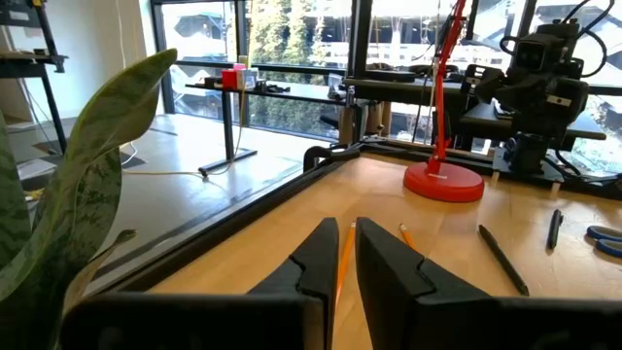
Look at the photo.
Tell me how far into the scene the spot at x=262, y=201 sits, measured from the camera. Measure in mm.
515 mm
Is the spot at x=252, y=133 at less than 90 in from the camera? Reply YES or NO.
NO
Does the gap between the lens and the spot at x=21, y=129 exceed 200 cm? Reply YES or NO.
YES
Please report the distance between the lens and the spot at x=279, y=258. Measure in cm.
40.1 cm
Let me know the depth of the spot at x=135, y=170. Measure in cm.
310.6 cm
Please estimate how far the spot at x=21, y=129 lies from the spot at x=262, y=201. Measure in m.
4.898 m
